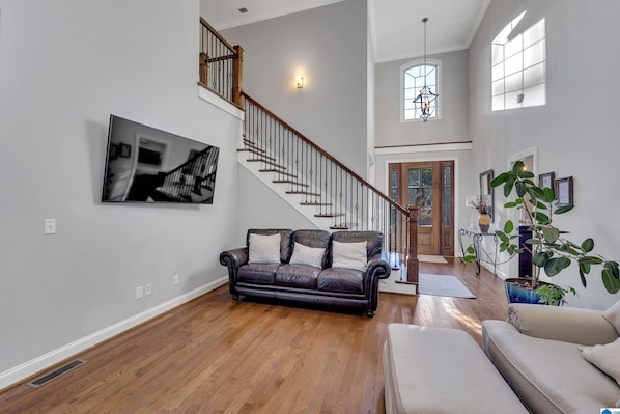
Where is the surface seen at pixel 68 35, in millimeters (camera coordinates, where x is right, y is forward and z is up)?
(-1982, 2356, 1407)

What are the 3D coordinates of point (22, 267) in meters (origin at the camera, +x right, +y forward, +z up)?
(-2.10, 2.12, -0.44)

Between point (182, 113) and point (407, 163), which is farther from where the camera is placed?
point (407, 163)

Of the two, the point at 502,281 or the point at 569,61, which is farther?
the point at 502,281

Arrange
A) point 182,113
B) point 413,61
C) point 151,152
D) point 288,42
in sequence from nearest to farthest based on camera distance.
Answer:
point 151,152, point 182,113, point 288,42, point 413,61

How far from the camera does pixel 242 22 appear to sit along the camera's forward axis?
19.6ft

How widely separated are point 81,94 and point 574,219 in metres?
4.78

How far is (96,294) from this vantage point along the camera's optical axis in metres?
2.64

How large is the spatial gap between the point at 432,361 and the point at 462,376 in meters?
0.16

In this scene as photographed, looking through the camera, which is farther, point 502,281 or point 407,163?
point 407,163

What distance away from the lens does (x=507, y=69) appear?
467 centimetres

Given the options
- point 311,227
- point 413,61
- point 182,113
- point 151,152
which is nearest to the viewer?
point 151,152

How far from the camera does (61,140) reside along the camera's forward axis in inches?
91.8

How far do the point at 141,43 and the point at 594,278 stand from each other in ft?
16.2

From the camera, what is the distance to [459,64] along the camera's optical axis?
706 cm

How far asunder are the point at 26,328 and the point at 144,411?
1183 millimetres

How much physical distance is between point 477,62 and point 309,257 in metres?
5.77

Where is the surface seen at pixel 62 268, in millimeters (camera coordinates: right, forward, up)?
(-2015, 2370, -497)

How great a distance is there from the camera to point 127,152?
2747 mm

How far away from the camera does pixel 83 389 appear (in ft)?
6.62

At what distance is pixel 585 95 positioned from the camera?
2.79 m

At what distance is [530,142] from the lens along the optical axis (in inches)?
155

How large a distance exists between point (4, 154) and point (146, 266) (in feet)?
5.14
